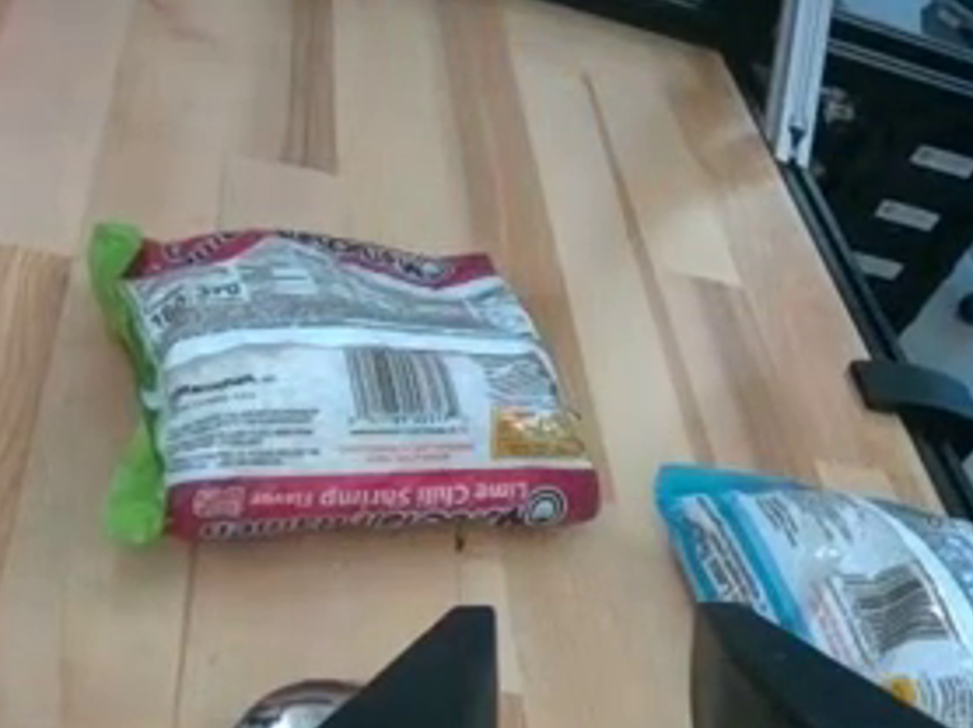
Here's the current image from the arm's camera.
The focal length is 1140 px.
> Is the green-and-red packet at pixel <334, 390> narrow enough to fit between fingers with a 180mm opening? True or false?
True
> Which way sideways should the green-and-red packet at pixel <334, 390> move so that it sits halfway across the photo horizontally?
Right
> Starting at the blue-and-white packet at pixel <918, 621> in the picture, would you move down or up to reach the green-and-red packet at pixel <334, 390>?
Up
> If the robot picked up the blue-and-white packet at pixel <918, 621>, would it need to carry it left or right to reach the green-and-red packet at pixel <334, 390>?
Left
